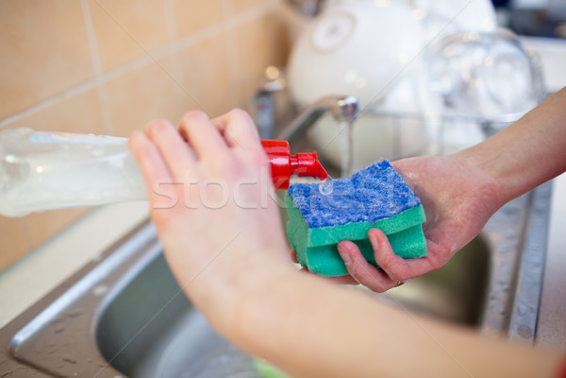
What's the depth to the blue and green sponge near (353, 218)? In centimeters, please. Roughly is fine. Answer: 50
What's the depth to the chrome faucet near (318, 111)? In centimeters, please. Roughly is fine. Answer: 69
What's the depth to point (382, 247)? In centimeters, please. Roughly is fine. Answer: 50
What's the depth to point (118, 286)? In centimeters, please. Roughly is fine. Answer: 62
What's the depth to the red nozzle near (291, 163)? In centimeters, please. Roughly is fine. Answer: 47
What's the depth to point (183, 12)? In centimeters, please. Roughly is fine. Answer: 77
